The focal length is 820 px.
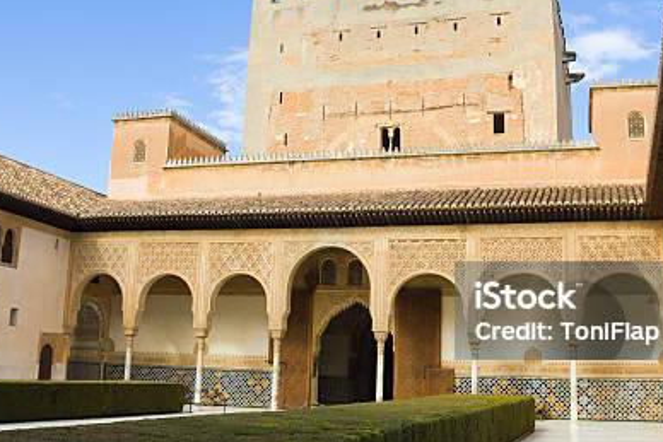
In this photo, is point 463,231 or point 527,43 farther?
point 527,43

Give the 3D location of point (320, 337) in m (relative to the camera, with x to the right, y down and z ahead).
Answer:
(-0.25, 2.63, 18.82)

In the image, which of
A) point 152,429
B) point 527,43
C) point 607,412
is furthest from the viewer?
point 527,43

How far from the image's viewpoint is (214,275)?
56.7 ft

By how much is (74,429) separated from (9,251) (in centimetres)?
1314

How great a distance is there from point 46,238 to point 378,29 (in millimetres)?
12172

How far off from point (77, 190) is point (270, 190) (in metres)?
4.72

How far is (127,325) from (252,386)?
10.2 ft

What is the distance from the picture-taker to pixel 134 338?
1968 cm

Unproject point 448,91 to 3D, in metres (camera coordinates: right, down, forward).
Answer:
(3.40, -3.77, 23.74)

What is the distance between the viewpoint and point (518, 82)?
76.2 feet

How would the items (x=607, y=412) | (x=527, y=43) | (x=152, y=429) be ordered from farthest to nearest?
1. (x=527, y=43)
2. (x=607, y=412)
3. (x=152, y=429)

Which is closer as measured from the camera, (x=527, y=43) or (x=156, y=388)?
(x=156, y=388)

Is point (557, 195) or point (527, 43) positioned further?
point (527, 43)

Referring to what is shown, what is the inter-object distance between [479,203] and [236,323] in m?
6.85

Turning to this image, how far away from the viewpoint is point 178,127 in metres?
21.2

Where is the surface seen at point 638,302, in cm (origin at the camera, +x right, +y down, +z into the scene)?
(603, 161, 1608)

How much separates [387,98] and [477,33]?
328 centimetres

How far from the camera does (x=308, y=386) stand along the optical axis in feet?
60.8

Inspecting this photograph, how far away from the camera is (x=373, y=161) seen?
62.1 feet

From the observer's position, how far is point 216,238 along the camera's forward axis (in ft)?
57.1

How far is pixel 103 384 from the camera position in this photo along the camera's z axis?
14791mm

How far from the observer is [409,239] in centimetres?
1610
